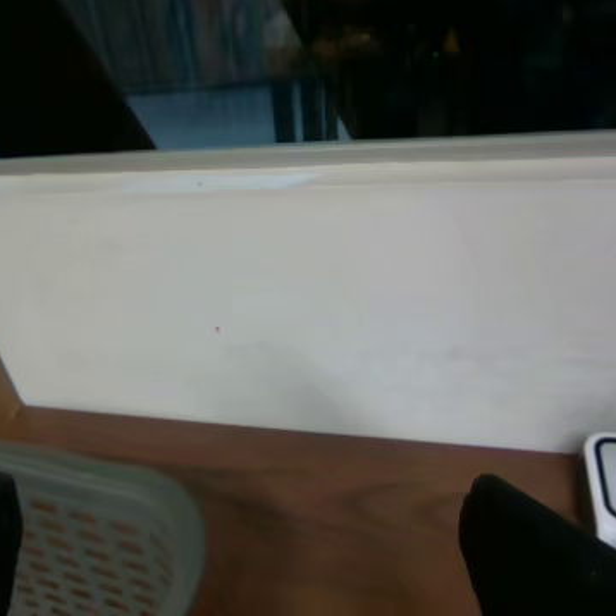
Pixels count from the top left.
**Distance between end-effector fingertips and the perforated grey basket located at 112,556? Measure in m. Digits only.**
0.376

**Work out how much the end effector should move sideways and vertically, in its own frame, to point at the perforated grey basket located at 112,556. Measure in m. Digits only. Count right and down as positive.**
(-0.094, 0.286)

